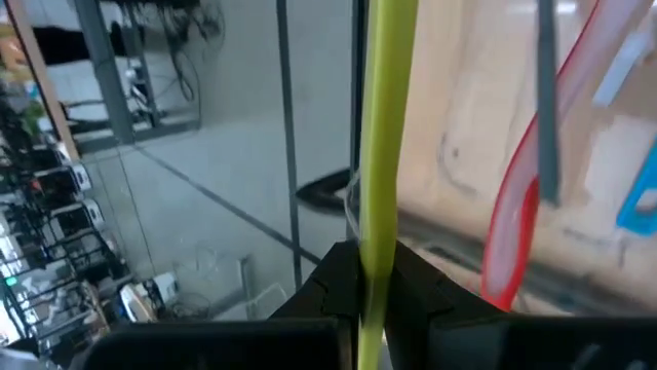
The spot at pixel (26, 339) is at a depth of 13 ft.
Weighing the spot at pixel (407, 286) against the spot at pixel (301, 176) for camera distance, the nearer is the spot at pixel (407, 286).
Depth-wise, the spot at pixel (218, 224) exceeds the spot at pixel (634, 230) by 9 ft.
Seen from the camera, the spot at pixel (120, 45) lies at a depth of 8 ft.
